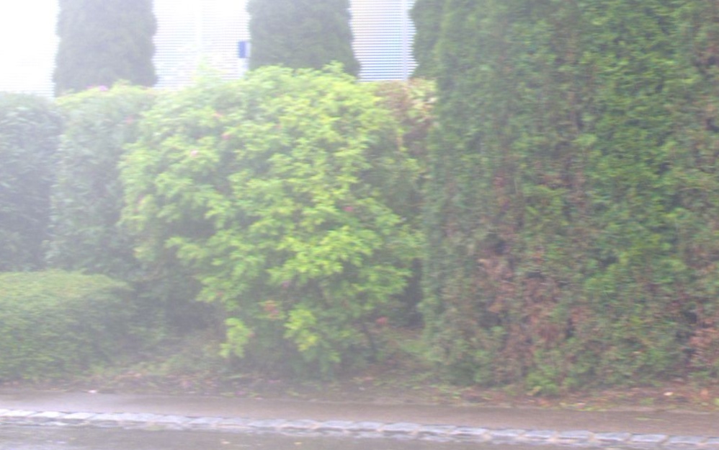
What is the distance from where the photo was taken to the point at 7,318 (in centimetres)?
1407

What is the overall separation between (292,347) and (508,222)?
1464mm

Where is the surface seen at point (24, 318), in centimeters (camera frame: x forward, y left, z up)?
(1403, 189, -52)

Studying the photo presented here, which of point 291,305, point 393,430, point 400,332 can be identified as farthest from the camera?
point 400,332

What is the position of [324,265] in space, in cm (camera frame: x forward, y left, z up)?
(1318, 19, -22)

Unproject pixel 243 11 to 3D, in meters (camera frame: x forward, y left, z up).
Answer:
(28.82, 1.36, 2.48)

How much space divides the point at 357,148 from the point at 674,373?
2.15 meters

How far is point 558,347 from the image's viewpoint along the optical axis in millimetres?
12844

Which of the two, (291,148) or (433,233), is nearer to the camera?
(291,148)

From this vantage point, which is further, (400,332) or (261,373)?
(400,332)

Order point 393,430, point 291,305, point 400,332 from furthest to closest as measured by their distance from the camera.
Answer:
point 400,332 → point 291,305 → point 393,430

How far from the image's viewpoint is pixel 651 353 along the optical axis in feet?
41.6

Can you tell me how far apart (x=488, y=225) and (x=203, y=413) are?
1.78 meters

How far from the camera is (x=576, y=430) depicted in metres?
12.2

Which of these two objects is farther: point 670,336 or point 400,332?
point 400,332

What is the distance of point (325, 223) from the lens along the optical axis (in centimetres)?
1327

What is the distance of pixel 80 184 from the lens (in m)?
15.9

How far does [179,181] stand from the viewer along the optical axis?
44.7ft

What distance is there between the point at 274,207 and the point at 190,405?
1.17m

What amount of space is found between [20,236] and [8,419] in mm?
4749

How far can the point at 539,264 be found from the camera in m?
12.9

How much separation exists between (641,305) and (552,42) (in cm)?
142

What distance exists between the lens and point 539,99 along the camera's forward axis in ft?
41.8
